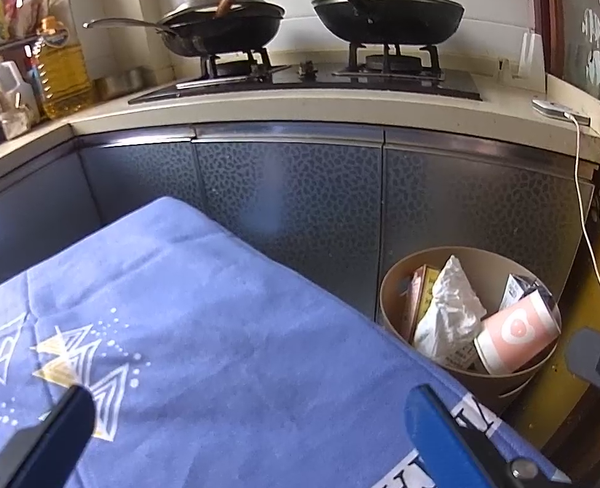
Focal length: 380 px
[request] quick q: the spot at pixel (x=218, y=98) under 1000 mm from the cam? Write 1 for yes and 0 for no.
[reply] 1
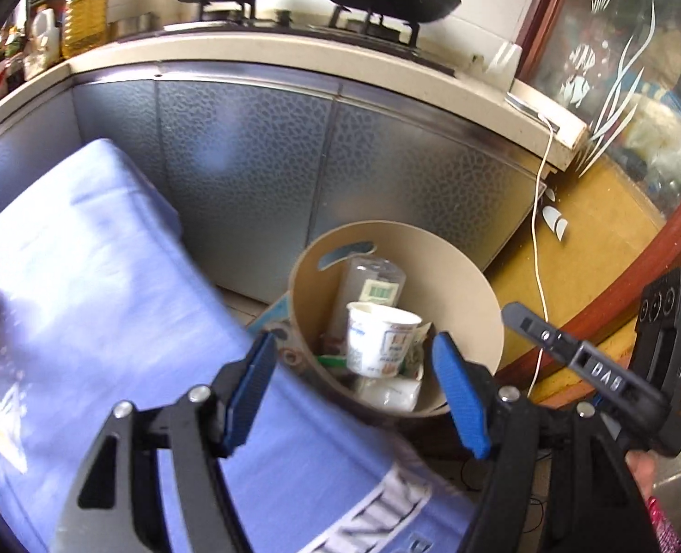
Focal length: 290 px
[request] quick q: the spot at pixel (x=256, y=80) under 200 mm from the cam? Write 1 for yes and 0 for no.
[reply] 0
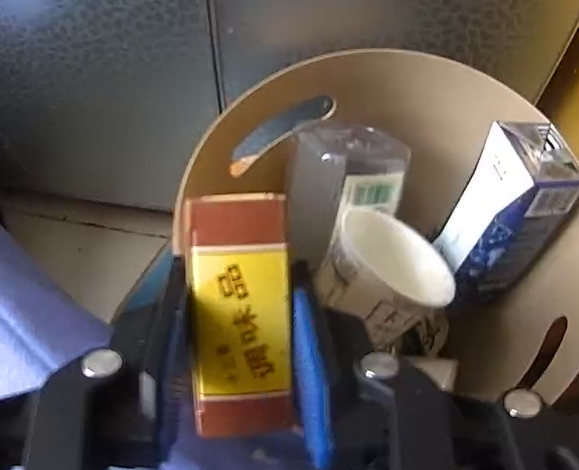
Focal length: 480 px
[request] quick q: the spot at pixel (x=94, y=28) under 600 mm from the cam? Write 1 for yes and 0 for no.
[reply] 1
